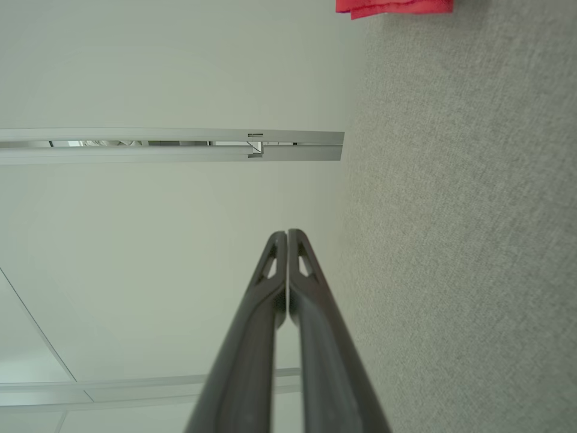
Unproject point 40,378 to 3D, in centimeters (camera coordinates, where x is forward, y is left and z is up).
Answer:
(109.0, 97.3, -63.8)

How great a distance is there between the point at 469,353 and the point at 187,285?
88.0cm

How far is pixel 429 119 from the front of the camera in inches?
8.56

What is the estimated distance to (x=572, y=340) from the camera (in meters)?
0.126

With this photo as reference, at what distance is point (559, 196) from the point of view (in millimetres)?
130

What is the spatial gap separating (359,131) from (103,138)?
24.04 inches

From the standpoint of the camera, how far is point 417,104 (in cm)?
23.2

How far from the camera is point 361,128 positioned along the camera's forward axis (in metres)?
0.341

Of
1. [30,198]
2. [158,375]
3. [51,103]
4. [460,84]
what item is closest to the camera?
[460,84]

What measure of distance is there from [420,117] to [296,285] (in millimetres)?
200

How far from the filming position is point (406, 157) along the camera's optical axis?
24.8cm

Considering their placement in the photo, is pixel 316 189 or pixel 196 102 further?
pixel 316 189

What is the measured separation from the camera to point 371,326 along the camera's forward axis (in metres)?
0.312

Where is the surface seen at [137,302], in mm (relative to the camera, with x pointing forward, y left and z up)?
(948, 493, -280)

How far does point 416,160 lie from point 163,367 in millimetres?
1261

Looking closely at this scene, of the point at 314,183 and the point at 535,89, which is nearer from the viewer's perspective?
the point at 535,89

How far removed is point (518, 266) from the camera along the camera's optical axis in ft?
0.491

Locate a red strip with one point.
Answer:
(395, 8)
